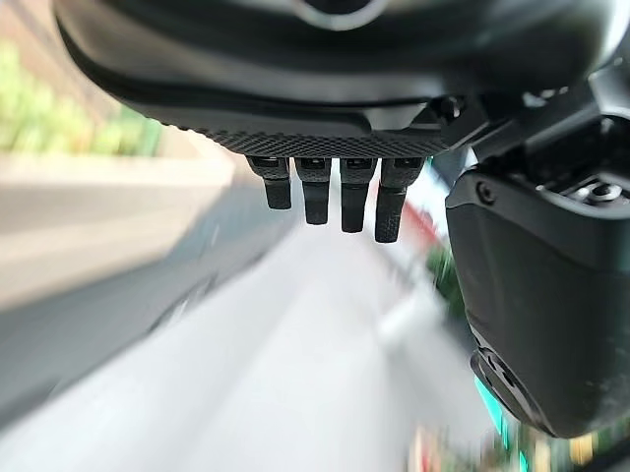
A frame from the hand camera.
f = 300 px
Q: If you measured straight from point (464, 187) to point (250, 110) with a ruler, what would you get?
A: 5.0cm
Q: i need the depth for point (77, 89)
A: 39.1cm
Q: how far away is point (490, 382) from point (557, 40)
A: 9.2cm
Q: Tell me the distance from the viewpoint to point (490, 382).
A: 9.6cm
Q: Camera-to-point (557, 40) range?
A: 4.3cm
